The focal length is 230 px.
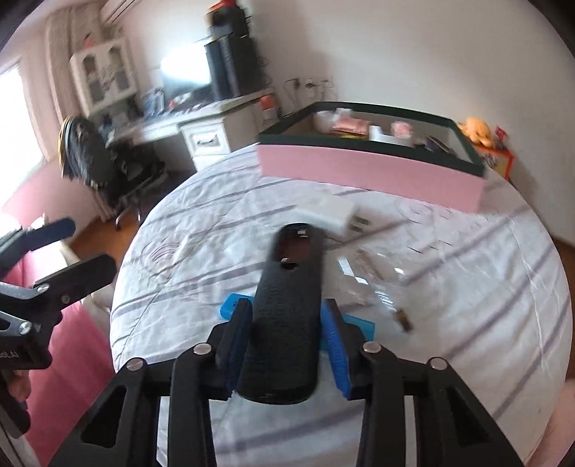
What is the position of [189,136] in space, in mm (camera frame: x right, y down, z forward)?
(-512, -518, 1069)

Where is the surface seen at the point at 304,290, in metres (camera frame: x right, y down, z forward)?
(0.011, 0.034, 0.136)

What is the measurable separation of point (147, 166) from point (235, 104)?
3.388ft

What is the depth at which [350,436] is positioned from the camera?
81mm

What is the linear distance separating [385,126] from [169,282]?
0.439 m

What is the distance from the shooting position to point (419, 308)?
0.135 metres

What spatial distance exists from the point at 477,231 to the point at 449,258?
0.205ft

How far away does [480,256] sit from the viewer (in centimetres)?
15.4

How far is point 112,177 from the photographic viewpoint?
49.56 inches

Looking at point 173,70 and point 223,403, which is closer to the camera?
point 223,403

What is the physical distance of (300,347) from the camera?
10.5cm

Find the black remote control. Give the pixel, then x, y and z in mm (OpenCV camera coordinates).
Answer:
(286,321), at (-1, 47, 118)

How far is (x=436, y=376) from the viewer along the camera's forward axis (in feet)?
0.184

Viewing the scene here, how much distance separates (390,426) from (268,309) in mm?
93

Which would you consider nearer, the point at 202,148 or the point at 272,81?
the point at 202,148

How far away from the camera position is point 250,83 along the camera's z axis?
3.574ft

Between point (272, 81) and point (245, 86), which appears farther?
point (272, 81)

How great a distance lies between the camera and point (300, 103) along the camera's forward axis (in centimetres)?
125.2
